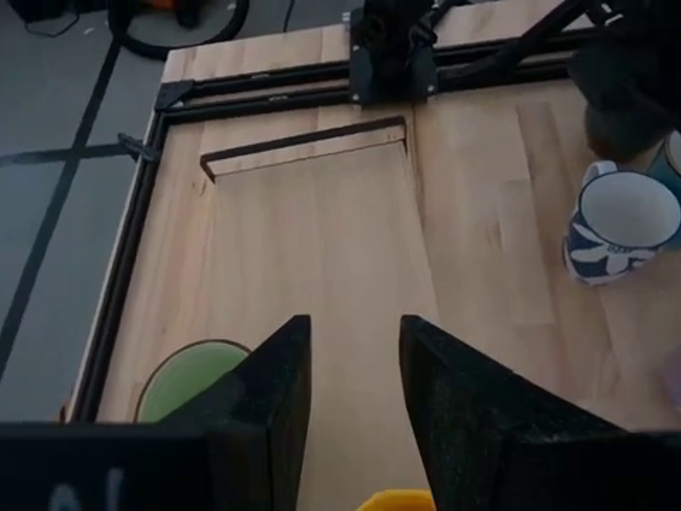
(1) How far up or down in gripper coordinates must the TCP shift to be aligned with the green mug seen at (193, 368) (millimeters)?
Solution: 105 millimeters down
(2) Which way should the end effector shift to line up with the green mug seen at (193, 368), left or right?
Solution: Left
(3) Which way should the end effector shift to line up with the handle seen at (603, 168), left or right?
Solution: Right
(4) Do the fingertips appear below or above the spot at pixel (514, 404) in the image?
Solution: Above
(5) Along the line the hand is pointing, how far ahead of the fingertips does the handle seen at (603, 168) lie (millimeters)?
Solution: Approximately 360 millimeters
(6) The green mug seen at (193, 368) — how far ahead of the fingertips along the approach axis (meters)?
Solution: Approximately 0.148 meters
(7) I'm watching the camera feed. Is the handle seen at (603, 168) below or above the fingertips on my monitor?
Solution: Above
